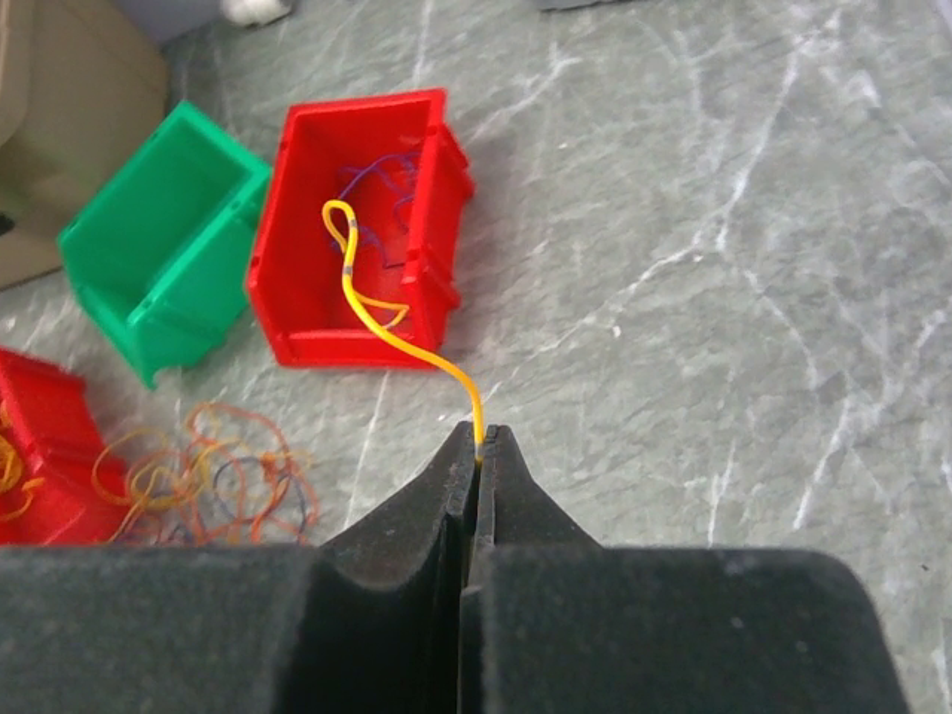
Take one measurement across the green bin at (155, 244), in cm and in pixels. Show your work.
Actual size ~ 13.4 cm
Edges: (107, 184), (244, 309)
Size in the image = sqrt((244 - 107)**2 + (309 - 184)**2) = 185 px
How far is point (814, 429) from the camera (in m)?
0.372
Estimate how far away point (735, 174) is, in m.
0.435
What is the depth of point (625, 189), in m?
0.453
